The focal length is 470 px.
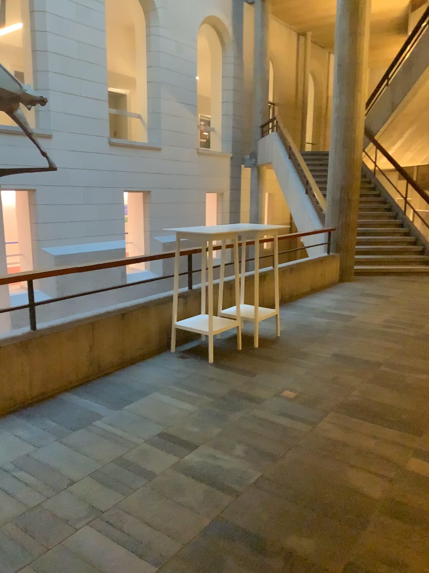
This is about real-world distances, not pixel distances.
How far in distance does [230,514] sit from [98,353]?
2054 millimetres

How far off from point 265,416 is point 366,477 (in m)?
0.85

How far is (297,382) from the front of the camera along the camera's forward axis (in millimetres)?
3824

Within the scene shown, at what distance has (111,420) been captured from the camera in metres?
3.16

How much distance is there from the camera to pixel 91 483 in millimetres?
2482

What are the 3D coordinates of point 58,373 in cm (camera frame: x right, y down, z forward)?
(-119, 72, 364)

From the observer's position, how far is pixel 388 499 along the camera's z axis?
237 cm

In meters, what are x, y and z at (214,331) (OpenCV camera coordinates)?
(0.01, 0.48, 4.51)

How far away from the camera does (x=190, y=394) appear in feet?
11.8

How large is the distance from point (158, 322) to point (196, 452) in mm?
1906

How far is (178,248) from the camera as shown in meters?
4.44

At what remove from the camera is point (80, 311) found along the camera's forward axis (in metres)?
3.96

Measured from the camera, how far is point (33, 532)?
212 cm

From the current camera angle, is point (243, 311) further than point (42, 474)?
Yes

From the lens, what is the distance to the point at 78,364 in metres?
3.79

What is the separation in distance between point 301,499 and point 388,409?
4.17 feet

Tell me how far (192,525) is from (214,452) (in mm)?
640

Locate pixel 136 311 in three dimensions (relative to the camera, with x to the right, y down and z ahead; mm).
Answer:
(-704, 281, 4320)

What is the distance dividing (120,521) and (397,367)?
2.82 m

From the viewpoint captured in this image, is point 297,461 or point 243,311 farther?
point 243,311
